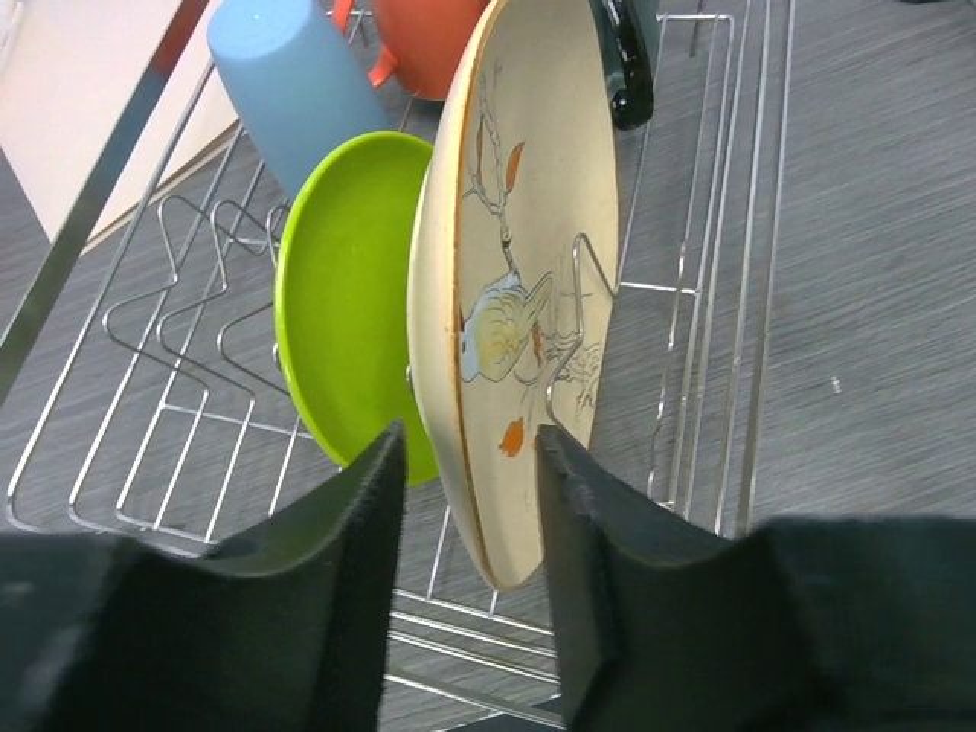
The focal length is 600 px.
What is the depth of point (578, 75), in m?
0.23
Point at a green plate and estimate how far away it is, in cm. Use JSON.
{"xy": [343, 258], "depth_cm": 22.4}
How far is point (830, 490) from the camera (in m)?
0.28
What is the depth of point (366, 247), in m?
0.23
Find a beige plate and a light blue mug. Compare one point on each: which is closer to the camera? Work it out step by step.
Beige plate: pixel (523, 166), depth ≈ 20.6 cm
Light blue mug: pixel (302, 98), depth ≈ 28.0 cm
Depths: 20.6 < 28.0
Answer: beige plate
